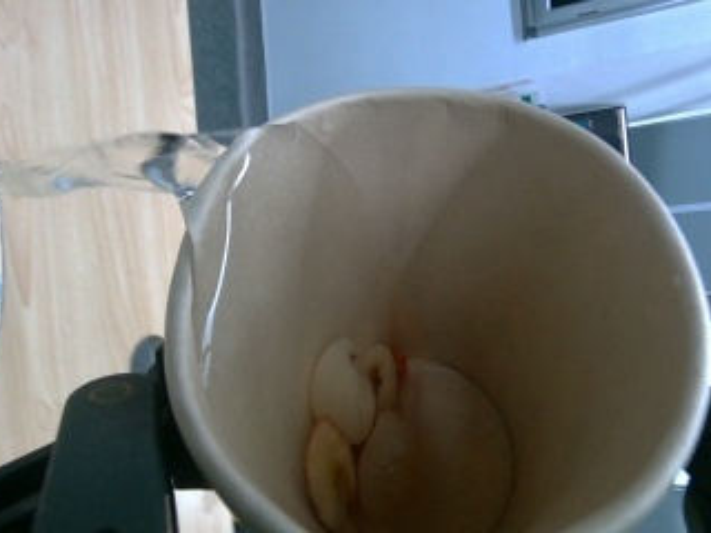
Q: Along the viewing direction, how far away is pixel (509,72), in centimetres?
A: 131.8cm
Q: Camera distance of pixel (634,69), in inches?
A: 50.2in
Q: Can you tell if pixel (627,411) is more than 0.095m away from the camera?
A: no
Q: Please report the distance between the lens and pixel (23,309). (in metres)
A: 0.319m
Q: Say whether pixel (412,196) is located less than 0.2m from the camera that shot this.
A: yes
